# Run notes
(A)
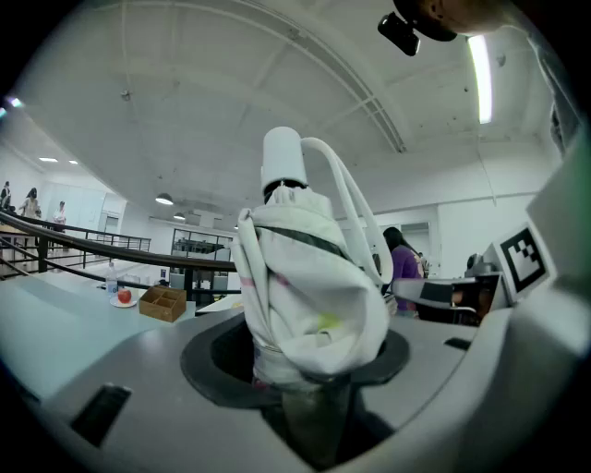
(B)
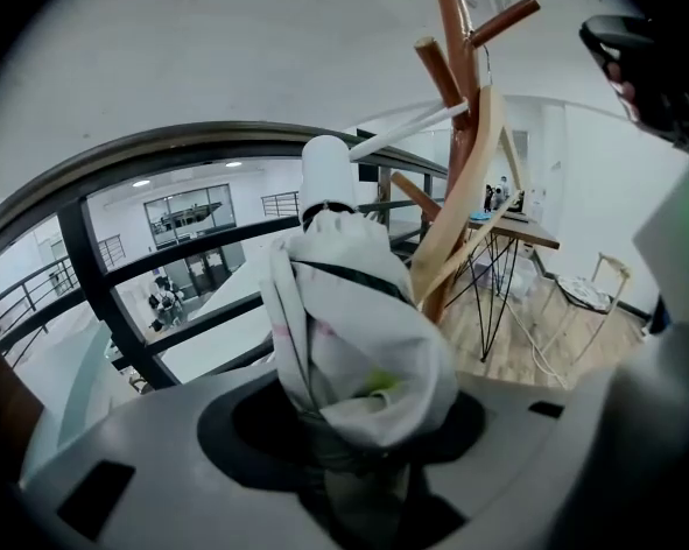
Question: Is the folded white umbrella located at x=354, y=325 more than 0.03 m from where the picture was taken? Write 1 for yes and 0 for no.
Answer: 1

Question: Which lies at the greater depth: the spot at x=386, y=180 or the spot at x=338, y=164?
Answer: the spot at x=386, y=180

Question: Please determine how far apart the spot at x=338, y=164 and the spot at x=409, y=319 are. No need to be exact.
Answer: roughly 0.1 m

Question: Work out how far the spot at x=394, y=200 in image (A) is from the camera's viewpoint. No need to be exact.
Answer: roughly 2.5 m

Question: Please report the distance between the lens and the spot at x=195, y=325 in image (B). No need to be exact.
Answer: roughly 0.3 m

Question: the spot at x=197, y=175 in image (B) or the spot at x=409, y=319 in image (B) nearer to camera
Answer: the spot at x=409, y=319 in image (B)

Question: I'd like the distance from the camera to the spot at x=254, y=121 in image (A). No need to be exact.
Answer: roughly 2.3 m

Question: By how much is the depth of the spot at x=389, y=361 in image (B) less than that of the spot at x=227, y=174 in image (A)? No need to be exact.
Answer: 3.8 m

